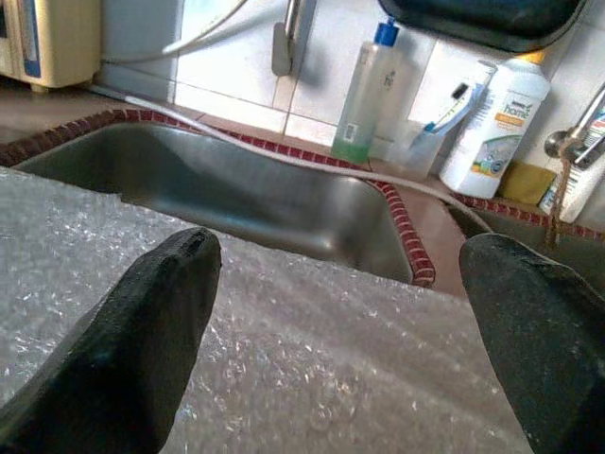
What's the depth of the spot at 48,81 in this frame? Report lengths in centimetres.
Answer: 45.8 centimetres
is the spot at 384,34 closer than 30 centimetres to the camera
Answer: no
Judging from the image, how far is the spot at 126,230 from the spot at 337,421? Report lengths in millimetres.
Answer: 164 millimetres
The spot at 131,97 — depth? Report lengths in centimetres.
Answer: 55.0 centimetres
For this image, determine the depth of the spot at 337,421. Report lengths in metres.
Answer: 0.164 metres
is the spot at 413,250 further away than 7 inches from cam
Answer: yes
